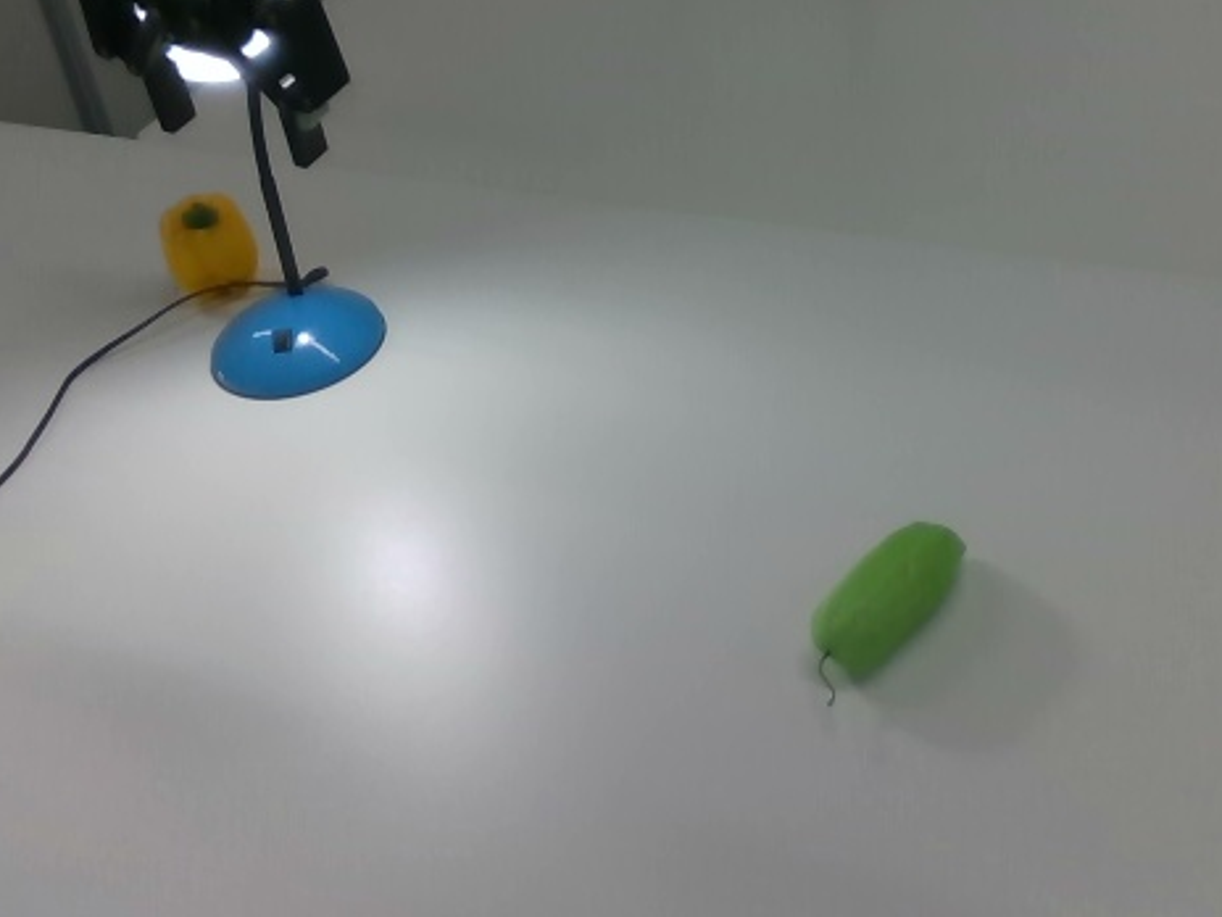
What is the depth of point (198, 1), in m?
0.80
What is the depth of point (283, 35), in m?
0.79
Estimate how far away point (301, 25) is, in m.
0.79
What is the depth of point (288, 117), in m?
0.83
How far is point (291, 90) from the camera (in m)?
0.82
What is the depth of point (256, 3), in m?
0.79
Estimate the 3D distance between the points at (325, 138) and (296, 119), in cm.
2.2
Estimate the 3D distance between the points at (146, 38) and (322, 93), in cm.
10.4
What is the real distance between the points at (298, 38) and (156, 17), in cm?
8.2
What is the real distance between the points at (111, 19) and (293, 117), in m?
0.12
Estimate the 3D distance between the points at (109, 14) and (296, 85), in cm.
12.4
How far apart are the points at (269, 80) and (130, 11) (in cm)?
10.8
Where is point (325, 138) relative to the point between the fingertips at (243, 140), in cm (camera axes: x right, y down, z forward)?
5.1, 0.1, -2.9
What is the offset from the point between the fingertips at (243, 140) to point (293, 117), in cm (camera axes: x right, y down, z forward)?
3.8, -0.8, -4.5
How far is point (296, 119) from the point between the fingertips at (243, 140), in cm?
6.0
